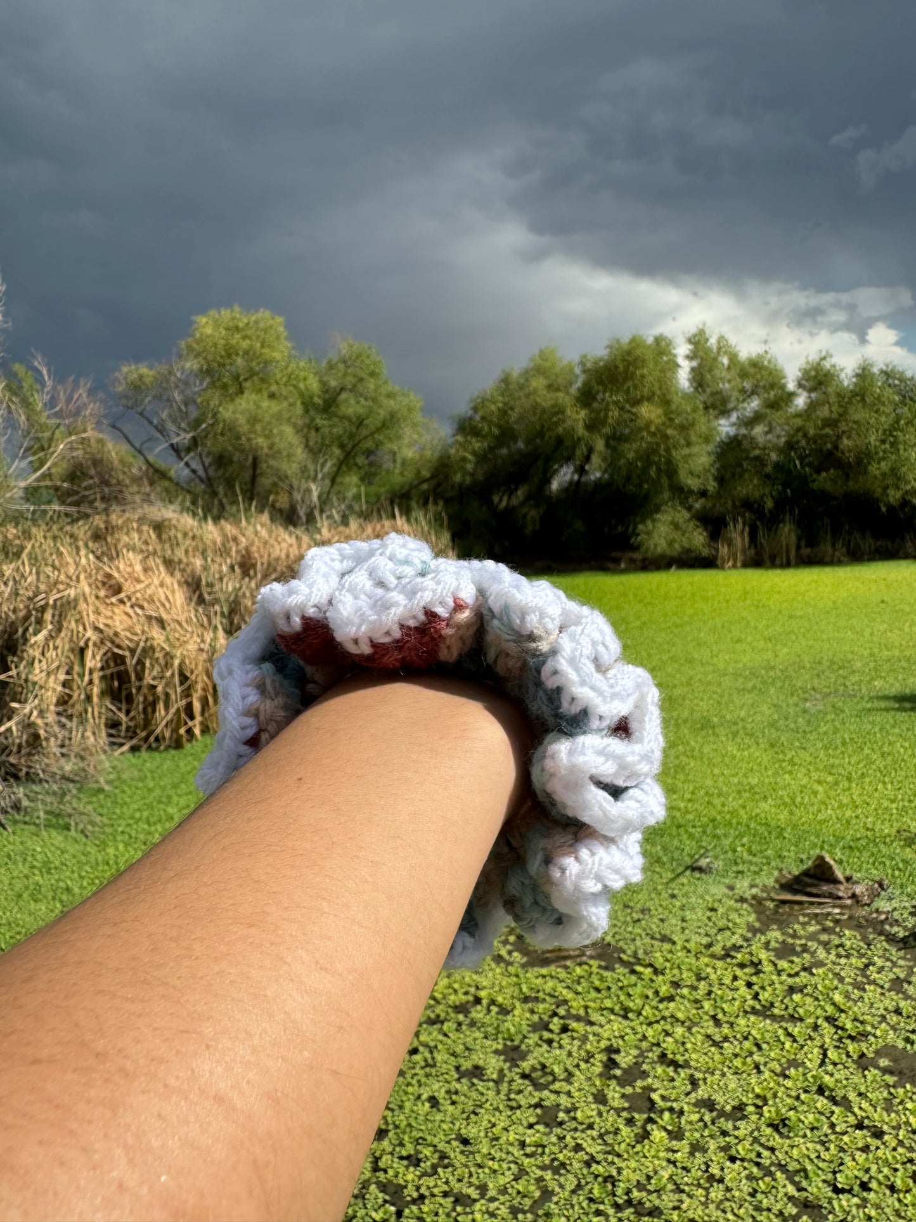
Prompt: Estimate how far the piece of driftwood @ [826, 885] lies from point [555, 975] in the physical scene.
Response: I'd say 1048 millimetres.

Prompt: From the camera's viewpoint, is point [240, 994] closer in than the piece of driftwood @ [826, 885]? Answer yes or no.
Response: yes

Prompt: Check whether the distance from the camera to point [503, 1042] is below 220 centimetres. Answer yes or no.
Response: no

